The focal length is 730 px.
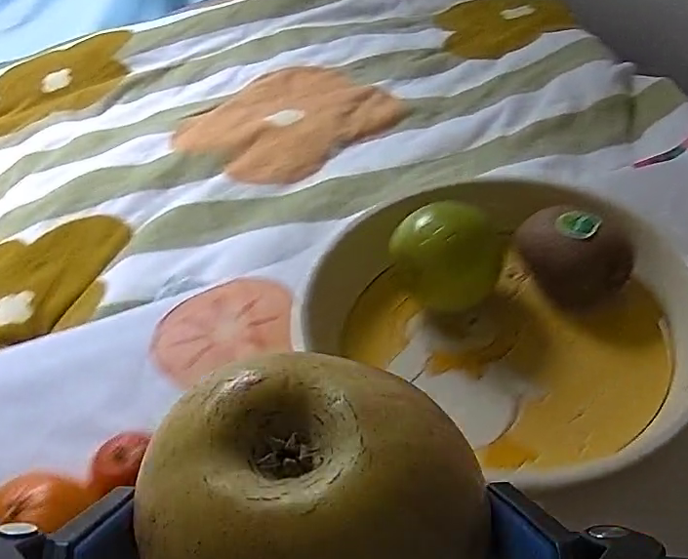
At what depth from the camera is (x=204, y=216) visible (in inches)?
30.82

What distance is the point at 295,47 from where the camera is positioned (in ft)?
3.549

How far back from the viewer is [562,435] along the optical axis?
30.4 centimetres

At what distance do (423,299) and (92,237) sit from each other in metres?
0.540

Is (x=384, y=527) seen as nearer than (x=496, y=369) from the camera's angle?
Yes

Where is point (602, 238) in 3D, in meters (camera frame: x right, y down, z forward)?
(0.127, -0.021, 0.343)

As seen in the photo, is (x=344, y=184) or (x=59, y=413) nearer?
(x=59, y=413)

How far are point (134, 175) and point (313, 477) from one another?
816mm

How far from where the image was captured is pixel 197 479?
0.115m

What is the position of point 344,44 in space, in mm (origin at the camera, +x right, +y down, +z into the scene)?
(2, -359, 1070)

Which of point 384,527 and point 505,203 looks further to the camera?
point 505,203

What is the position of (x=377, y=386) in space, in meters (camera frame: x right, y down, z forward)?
(0.006, 0.019, 0.126)

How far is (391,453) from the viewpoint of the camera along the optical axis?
0.115 m

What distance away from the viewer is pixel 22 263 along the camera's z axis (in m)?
0.775

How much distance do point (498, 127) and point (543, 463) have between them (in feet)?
2.050

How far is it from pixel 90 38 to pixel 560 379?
3.756 ft

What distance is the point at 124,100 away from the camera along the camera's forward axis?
3.414ft

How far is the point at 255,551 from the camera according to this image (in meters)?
0.106

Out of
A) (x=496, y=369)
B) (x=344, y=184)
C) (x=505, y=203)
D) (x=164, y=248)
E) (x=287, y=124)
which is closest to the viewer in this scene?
(x=496, y=369)

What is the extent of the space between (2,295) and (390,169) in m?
0.459

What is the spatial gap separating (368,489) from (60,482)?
20.7cm

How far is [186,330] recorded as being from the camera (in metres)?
0.393

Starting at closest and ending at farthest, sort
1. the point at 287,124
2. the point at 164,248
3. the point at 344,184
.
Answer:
the point at 164,248 → the point at 344,184 → the point at 287,124
